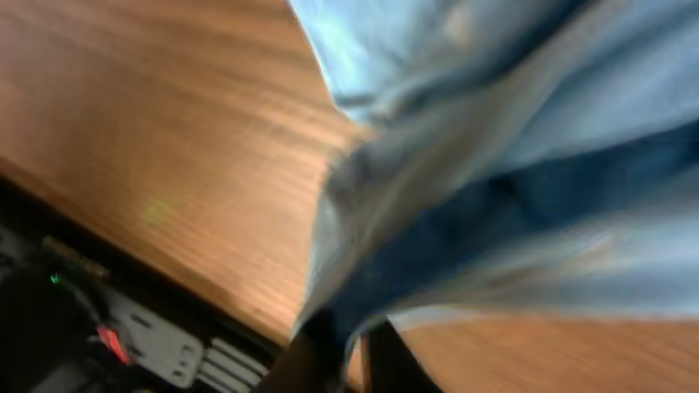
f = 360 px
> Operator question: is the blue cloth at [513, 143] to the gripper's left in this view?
no
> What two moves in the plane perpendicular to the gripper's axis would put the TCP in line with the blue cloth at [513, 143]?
6.4 centimeters to the right; 3.3 centimeters up
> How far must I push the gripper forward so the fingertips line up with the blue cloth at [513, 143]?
6.1 centimeters
